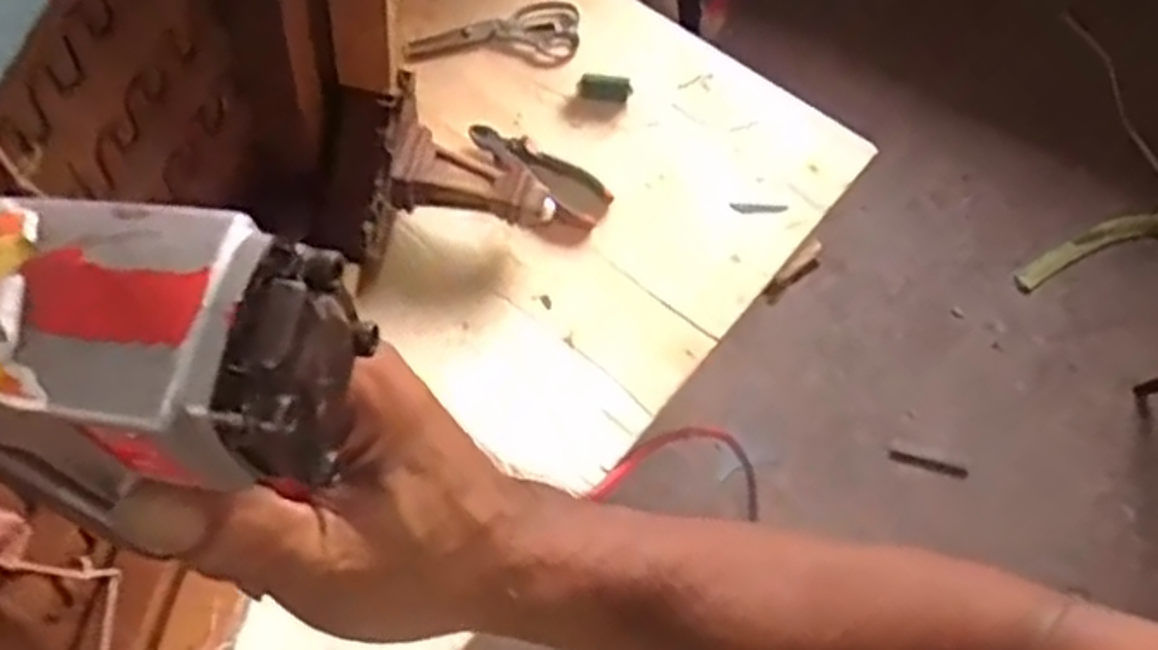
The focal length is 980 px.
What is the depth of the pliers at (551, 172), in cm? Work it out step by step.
Edges: (468, 131), (605, 213)
Physical size across the line of sight ~ 17.0 cm
Size in the image = sqrt((605 - 468)**2 + (213 - 131)**2) = 160 px
Distance from the camera = focal length * physical size / size in the image = 980 * 17.0 / 160 = 104.1 cm
